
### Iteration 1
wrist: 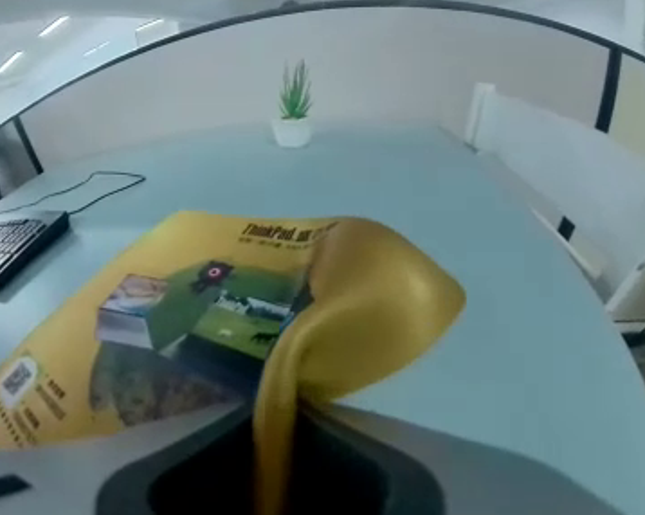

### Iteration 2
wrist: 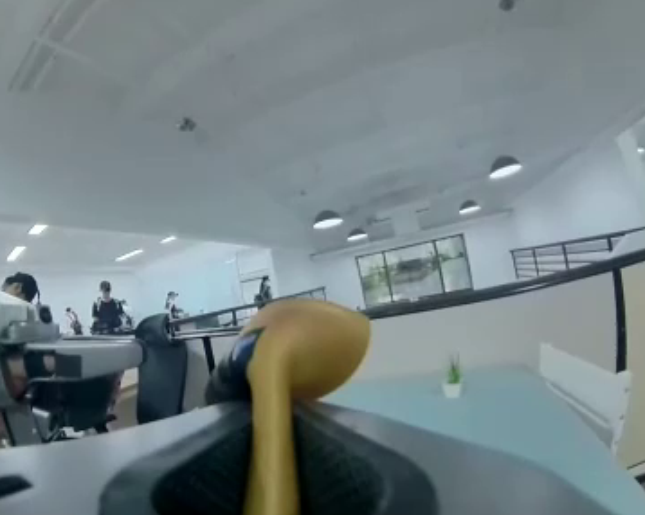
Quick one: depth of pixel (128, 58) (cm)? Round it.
190
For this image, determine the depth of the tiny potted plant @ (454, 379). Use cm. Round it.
76
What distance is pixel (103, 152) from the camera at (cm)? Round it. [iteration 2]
236
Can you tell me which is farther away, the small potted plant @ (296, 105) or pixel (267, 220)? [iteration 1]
small potted plant @ (296, 105)
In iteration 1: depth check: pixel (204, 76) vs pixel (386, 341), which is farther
pixel (204, 76)
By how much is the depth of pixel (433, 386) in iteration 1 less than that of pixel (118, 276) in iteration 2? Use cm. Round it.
565
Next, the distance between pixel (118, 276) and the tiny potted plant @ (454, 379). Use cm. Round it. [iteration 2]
758
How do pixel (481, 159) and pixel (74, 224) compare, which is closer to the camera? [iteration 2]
pixel (74, 224)
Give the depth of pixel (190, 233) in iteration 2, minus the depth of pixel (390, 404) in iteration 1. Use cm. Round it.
355
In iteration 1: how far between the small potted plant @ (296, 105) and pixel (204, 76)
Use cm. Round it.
35
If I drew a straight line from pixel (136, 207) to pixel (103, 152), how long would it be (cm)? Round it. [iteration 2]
78
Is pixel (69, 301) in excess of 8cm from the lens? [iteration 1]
yep
